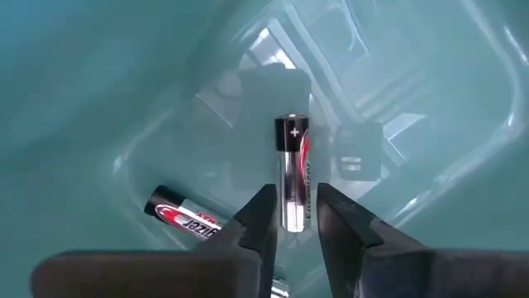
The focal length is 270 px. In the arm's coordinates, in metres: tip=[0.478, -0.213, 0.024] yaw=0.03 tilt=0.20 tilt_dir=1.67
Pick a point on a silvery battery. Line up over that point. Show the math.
Silvery battery: at (293, 143)
Spot straight below the gripper: (293, 196)
Gap right in the image ≈ -0.001 m
Gap up in the image ≈ 0.022 m
Image right, in the arm's axes = (cos(yaw), sin(yaw)) = (cos(0.03), sin(0.03)) = (1.000, 0.030)
Image up, in the arm's axes = (-sin(yaw), cos(yaw)) = (-0.030, 1.000)
Move = gap right · image right + gap up · image up = -0.001 · (1.000, 0.030) + 0.022 · (-0.030, 1.000) = (-0.002, 0.022) m
Goal = tip + move = (0.478, -0.213) + (-0.002, 0.022) = (0.476, -0.191) m
Distance to move = √((-0.002)² + 0.022²) = 0.022 m
Lined up before the move (within 0.02 m)? 0.022 ≥ 0.02, so no
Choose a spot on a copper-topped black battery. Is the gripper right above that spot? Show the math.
Copper-topped black battery: at (293, 122)
Spot straight below the gripper: (293, 196)
Gap right in the image ≈ -0.001 m
Gap up in the image ≈ 0.030 m
Image right, in the arm's axes = (cos(yaw), sin(yaw)) = (cos(0.03), sin(0.03)) = (1.000, 0.030)
Image up, in the arm's axes = (-sin(yaw), cos(yaw)) = (-0.030, 1.000)
Move = gap right · image right + gap up · image up = -0.001 · (1.000, 0.030) + 0.030 · (-0.030, 1.000) = (-0.002, 0.030) m
Goal = tip + move = (0.478, -0.213) + (-0.002, 0.030) = (0.476, -0.183) m
Distance to move = √((-0.002)² + 0.030²) = 0.030 m
Lined up (within 0.02 m)? 0.030 ≥ 0.02, so no
